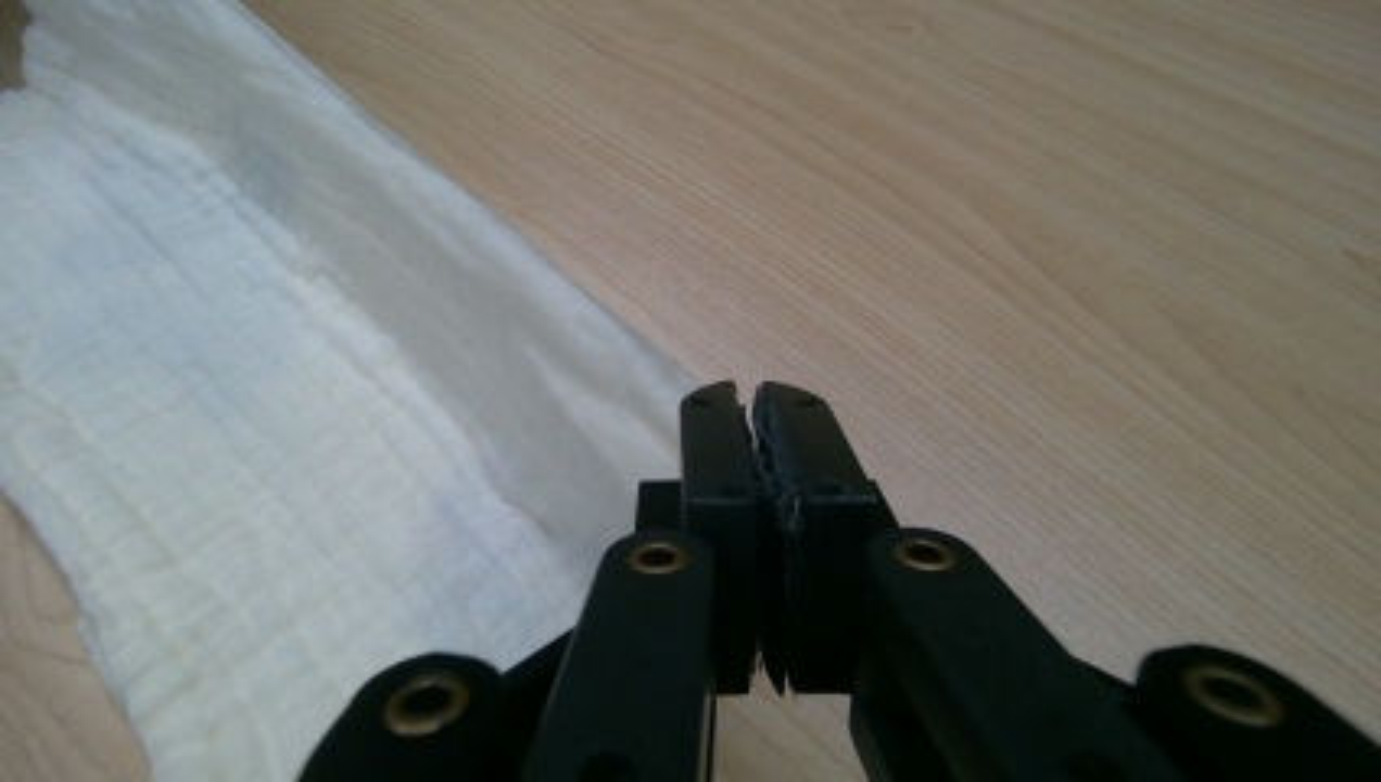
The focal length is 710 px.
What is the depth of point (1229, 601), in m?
0.146
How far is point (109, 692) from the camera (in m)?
0.141
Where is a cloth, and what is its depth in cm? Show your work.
Location: (337, 425)
Edges: (72, 587), (425, 164)
Apparent span = sqrt((425 - 72)^2 + (587 - 164)^2) = 551 px
Physical span: about 14.4 cm
Distance = focal length * physical span / apparent span = 710 * 14.4 / 551 = 18.6 cm
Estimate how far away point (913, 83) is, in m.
0.245
